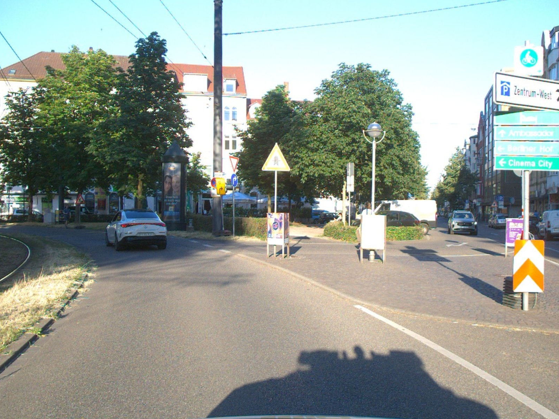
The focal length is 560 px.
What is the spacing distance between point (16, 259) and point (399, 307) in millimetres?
13484

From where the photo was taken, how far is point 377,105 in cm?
3238

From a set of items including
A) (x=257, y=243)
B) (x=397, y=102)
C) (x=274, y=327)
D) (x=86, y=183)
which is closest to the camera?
(x=274, y=327)

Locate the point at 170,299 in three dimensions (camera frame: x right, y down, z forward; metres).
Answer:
(-1.91, 1.51, 9.86)

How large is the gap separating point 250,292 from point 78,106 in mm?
35408

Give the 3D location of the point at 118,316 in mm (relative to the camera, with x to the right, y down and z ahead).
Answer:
(-2372, 1505, 8327)

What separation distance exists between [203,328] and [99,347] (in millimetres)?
1418

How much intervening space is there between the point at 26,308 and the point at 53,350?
254cm

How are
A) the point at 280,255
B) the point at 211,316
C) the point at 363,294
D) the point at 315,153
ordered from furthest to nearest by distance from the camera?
1. the point at 315,153
2. the point at 280,255
3. the point at 363,294
4. the point at 211,316

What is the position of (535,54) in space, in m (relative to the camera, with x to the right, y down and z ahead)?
(3.85, -2.22, 8.50)

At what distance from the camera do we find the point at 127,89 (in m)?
38.2

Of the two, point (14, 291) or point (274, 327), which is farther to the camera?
point (14, 291)

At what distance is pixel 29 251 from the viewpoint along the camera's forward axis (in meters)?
21.2

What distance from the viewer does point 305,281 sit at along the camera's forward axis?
12012mm

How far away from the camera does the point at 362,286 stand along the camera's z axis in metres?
11.2

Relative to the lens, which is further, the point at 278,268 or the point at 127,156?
the point at 127,156

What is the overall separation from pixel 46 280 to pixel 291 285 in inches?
204

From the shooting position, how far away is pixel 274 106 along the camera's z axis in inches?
1638

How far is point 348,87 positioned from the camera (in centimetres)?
3268

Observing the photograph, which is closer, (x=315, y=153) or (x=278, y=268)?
(x=278, y=268)

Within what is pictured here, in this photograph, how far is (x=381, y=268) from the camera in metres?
14.4

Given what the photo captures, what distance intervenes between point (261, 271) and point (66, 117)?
34.7 m

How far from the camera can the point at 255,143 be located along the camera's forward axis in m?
40.6
